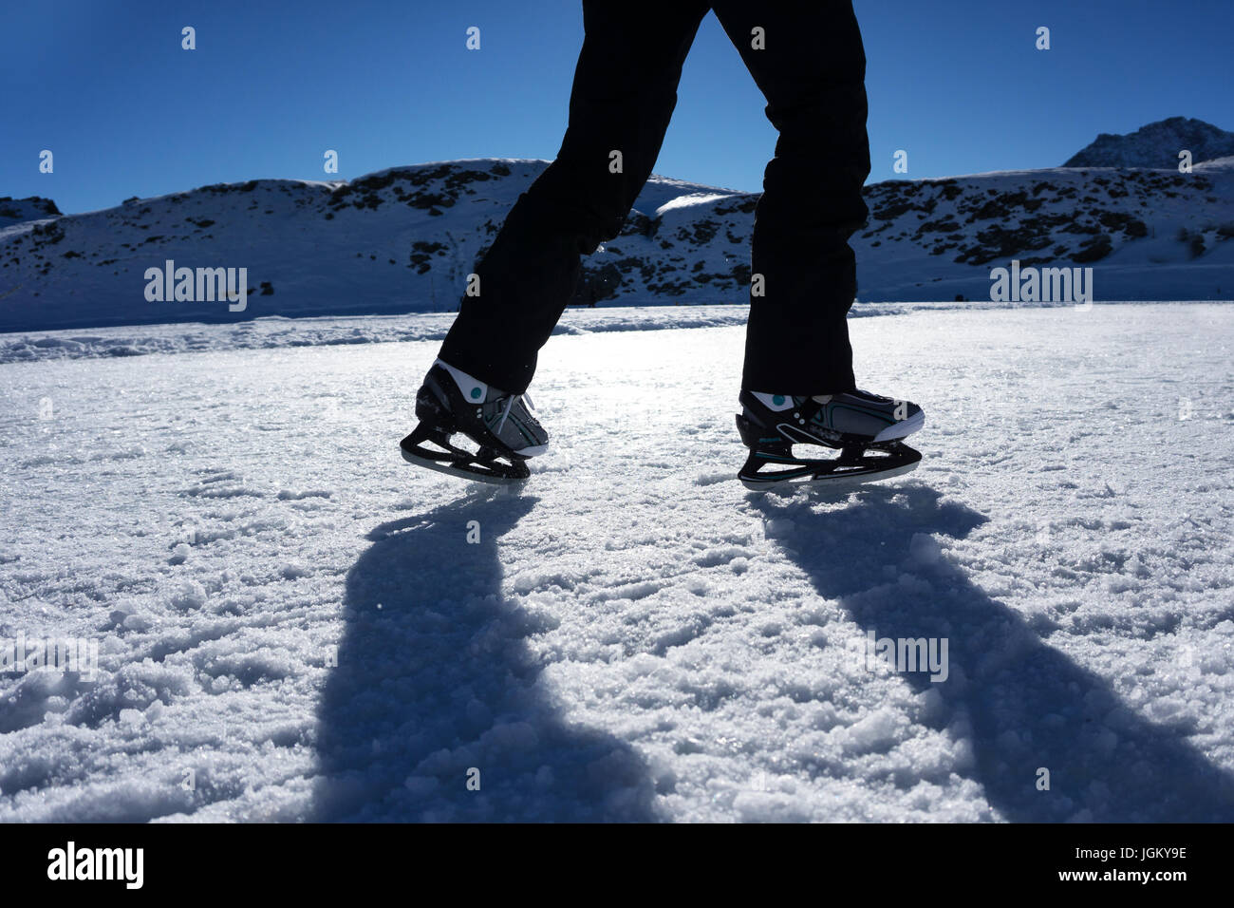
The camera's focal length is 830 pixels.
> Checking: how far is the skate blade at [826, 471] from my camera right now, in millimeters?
1300 millimeters
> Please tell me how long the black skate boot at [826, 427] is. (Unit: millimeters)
290 millimeters
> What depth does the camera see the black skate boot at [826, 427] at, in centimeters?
132.1 centimeters
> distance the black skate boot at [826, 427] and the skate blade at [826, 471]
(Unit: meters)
0.071 meters
